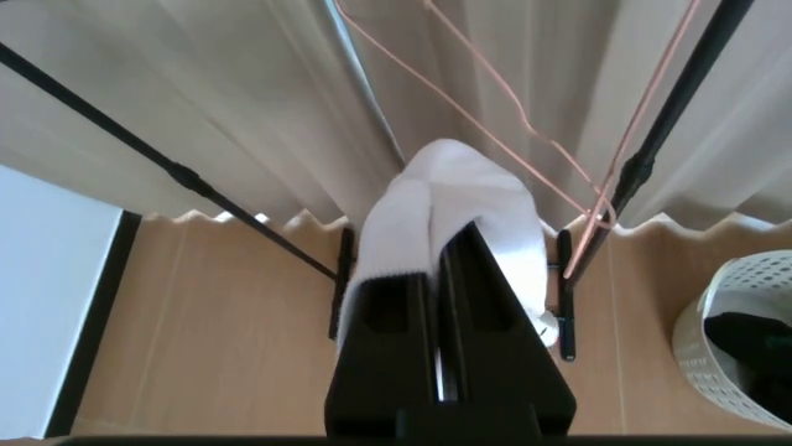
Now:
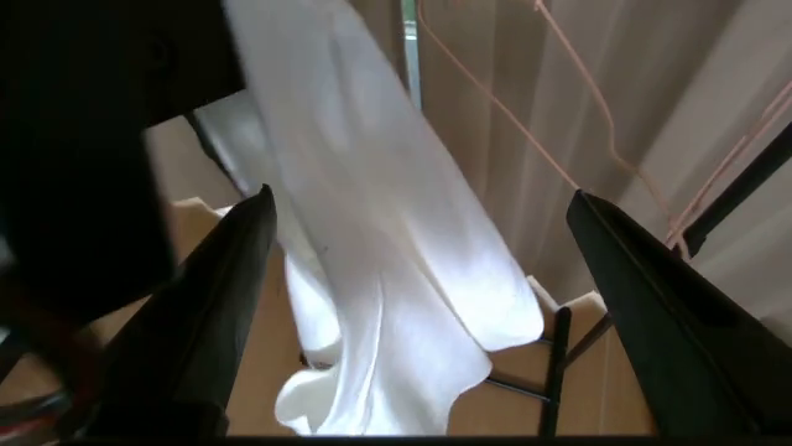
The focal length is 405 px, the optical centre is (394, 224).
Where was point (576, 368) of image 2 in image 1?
[583, 284]
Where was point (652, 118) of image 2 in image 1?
[593, 45]
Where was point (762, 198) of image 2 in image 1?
[719, 94]
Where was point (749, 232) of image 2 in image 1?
[714, 127]
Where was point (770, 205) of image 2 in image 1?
[728, 98]
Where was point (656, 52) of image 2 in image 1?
out of view
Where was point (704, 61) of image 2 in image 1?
out of view
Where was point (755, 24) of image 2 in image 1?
out of view
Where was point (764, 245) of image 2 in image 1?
[734, 134]
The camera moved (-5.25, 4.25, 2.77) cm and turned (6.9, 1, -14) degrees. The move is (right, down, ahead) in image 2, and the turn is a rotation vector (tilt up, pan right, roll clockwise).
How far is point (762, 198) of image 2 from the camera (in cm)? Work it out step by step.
Same point in image 1: (719, 94)
Lens distortion: small
Corrected for the turn = (719, 94) rotated by (-6.9, -1, 14) degrees = (717, 225)
Parallax in x = 717 - 762 = -45 px
Pixels from centre = 717 - 394 = 323 px
Depth = (focal length * move right - pixels from centre * move ahead) / parallax = (405 * (-5.25) - 323 * 2.77) / (-45) = (-2126.25 - 894.71) / (-45) = -3020.96 / (-45) = 67.1 cm
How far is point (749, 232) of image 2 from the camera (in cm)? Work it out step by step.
Same point in image 1: (714, 127)
Lens distortion: small
Corrected for the turn = (714, 127) rotated by (-6.9, -1, 14) degrees = (707, 255)
Parallax in x = 707 - 749 = -42 px
Pixels from centre = 707 - 394 = 313 px
Depth = (focal length * move right - pixels from centre * move ahead) / parallax = (405 * (-5.25) - 313 * 2.77) / (-42) = (-2126.25 - 867.01) / (-42) = -2993.26 / (-42) = 71.3 cm
